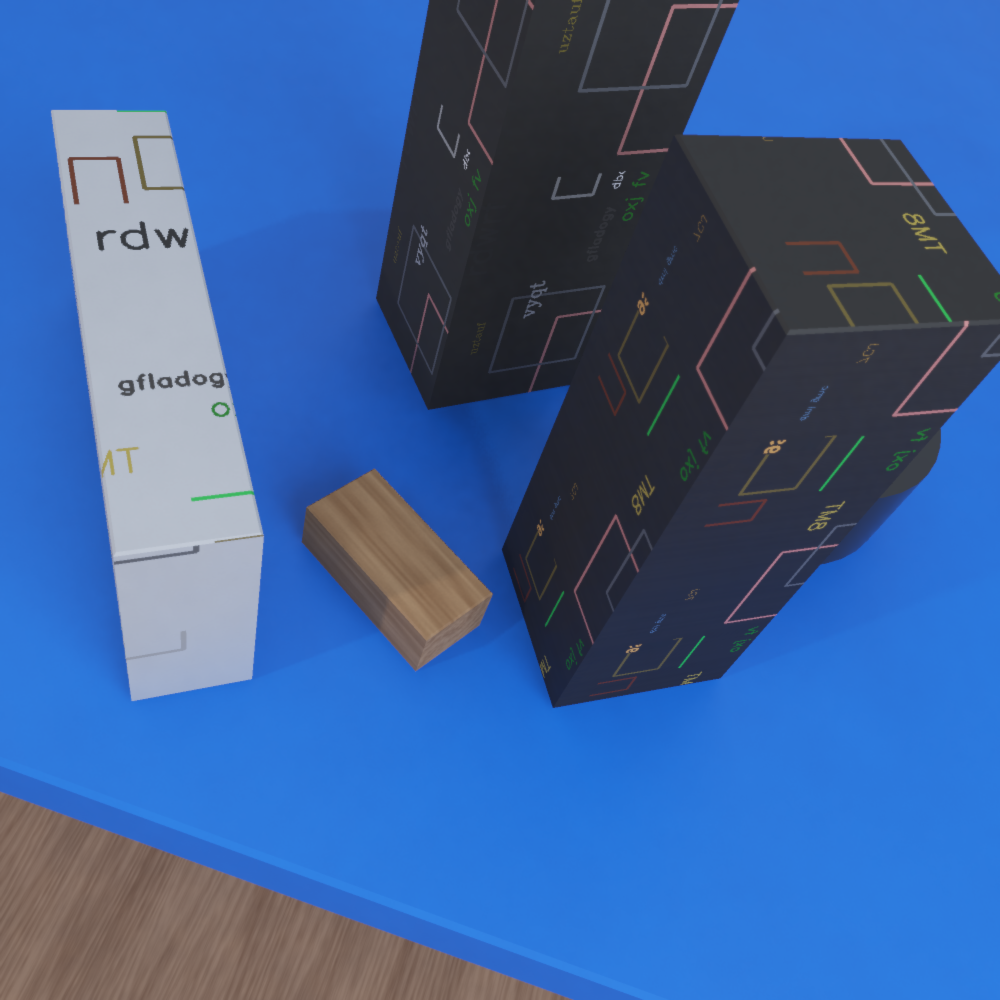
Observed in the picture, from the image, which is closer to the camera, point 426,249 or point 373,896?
point 373,896

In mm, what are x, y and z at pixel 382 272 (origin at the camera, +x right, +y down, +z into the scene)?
(-51, -98, 454)

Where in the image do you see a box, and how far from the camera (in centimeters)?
[159, 407], 29.8 centimeters

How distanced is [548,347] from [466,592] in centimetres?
12.4

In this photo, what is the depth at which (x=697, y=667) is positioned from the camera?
37.6 cm

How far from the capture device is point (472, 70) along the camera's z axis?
339 millimetres

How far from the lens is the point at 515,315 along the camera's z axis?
408 millimetres

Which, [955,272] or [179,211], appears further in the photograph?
[179,211]

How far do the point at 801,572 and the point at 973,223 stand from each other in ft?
1.27

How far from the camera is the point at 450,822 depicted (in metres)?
0.34

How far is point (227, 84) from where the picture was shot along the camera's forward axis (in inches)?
21.04

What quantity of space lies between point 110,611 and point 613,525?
0.570ft

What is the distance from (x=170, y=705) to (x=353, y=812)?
6.9 centimetres

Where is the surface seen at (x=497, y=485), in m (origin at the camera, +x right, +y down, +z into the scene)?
(-0.001, -0.006, 0.423)

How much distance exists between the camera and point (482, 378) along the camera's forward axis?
434 mm

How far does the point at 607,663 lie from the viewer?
34.9 cm

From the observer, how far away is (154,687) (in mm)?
334
